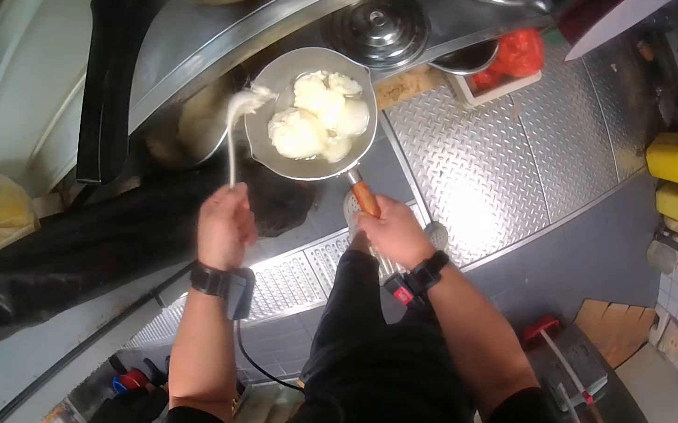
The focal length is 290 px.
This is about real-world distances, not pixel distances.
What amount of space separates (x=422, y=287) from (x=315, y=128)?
0.969 ft

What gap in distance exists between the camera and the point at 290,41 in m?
0.604

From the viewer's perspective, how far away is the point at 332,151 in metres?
0.473

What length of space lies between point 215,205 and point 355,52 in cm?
50.8

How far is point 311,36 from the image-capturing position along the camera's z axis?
0.596m

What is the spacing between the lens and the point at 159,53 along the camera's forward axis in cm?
22.9

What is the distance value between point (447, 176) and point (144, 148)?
43.41 inches

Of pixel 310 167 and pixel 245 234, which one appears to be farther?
pixel 310 167

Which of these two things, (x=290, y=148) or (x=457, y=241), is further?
(x=457, y=241)

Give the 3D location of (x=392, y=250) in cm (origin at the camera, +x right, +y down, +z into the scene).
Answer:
(7.5, 5.5, 39.6)

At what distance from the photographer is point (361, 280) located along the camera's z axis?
776 millimetres

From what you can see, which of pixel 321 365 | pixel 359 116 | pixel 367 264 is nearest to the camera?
pixel 359 116

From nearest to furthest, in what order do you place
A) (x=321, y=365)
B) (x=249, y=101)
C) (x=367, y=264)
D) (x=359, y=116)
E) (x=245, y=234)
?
(x=249, y=101)
(x=245, y=234)
(x=359, y=116)
(x=321, y=365)
(x=367, y=264)

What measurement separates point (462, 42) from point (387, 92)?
1.355 ft

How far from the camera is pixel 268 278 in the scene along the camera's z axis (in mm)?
1404

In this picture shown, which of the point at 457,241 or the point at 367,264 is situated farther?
the point at 457,241

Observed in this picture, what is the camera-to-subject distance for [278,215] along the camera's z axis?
0.844m

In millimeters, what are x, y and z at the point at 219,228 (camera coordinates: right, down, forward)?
(-148, 20, 336)

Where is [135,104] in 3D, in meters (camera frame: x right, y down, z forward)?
(-0.223, -0.122, 0.243)

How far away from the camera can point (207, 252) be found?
336 mm

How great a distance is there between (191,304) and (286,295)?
1.133m

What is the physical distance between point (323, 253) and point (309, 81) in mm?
993

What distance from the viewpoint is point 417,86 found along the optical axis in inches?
37.46
